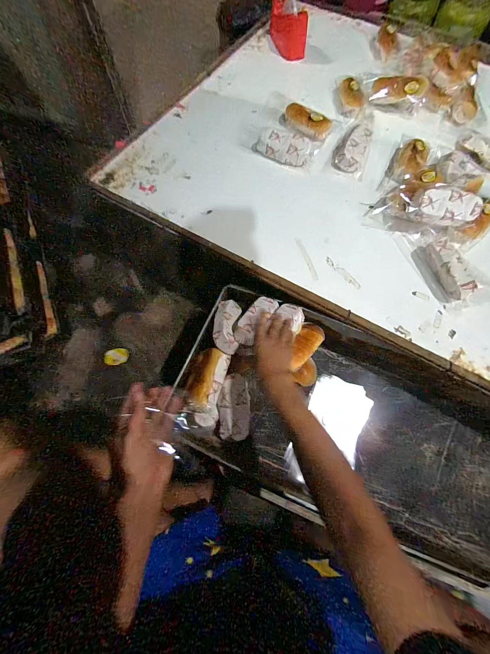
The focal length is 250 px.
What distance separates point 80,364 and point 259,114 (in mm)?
857

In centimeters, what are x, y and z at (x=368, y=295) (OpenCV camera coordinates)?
(27.3, -6.9, 56.0)

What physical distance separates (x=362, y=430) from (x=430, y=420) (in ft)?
0.55

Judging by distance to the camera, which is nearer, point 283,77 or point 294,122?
point 294,122

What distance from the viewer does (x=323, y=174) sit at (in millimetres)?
678

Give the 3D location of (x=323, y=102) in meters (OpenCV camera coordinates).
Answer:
(0.249, -0.711, 0.803)

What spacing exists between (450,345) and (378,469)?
310 millimetres

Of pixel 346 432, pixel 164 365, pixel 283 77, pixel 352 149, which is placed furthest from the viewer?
pixel 283 77

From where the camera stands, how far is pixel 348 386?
622mm

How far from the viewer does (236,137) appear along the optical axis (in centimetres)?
72.2

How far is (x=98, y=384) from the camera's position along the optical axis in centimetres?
38.2

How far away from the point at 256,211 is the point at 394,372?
1.719 feet

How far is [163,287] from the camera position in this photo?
1.670ft

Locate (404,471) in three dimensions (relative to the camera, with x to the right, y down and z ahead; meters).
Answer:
(0.359, 0.324, 0.569)

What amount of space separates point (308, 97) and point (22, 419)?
109.1 cm

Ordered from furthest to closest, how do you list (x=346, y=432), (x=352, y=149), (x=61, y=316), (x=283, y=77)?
1. (x=283, y=77)
2. (x=352, y=149)
3. (x=346, y=432)
4. (x=61, y=316)

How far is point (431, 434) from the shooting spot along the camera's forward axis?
1.949 ft

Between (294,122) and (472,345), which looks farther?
(294,122)

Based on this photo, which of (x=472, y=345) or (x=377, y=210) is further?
(x=377, y=210)

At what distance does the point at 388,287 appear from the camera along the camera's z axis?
57.0 centimetres

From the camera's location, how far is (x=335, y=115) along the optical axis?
776mm

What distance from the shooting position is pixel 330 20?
1002 mm

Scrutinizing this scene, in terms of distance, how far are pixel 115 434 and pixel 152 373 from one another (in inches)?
4.71
